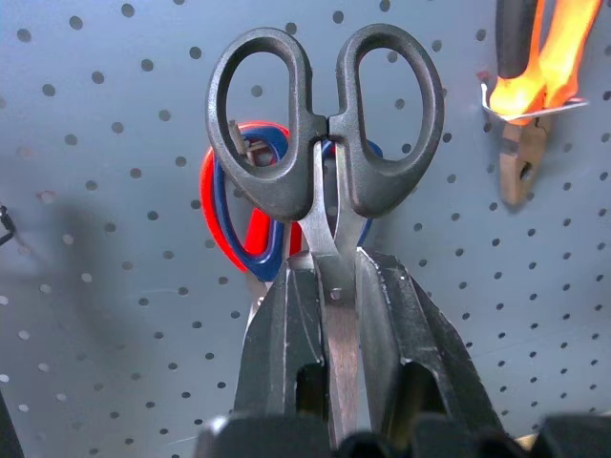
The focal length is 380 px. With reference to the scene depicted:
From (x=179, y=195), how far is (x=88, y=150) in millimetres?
51

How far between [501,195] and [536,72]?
0.072 meters

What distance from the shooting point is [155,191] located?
0.672 ft

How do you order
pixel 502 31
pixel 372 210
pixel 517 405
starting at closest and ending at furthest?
pixel 372 210 → pixel 502 31 → pixel 517 405

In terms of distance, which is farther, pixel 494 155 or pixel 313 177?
pixel 494 155

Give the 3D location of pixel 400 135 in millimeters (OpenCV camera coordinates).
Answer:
(53, -54, 212)

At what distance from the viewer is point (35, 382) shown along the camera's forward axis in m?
0.237

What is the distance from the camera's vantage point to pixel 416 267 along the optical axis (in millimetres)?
240

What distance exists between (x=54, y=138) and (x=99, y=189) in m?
0.033

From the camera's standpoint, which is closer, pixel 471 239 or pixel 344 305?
pixel 344 305

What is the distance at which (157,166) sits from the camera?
201 millimetres

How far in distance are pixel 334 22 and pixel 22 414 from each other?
12.13 inches

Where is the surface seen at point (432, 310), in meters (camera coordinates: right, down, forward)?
(0.027, 0.017, 0.079)

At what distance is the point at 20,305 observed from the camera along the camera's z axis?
8.52 inches

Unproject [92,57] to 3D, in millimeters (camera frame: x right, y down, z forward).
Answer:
(-105, -85, 183)

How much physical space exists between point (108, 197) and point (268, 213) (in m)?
0.143

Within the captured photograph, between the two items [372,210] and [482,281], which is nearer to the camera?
[372,210]

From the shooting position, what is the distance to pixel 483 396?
2.57 inches

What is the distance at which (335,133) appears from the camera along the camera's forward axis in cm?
9.9

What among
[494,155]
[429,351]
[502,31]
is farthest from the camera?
[494,155]

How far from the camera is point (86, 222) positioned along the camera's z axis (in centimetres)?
20.6

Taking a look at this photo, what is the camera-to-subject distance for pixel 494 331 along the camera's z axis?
0.267 metres

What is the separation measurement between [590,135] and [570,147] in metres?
0.014
